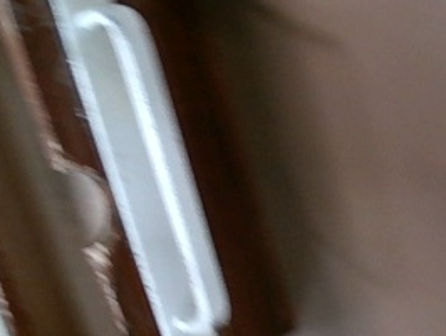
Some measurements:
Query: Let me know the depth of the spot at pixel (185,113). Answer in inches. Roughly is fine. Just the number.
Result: 19
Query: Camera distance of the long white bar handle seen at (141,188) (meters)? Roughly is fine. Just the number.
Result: 0.35
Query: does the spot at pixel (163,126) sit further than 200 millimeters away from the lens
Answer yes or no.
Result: Yes.
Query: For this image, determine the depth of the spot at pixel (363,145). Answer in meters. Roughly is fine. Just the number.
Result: 0.42
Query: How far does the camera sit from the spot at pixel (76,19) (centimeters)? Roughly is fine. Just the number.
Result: 33
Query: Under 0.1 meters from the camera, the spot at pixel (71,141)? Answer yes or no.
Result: No.
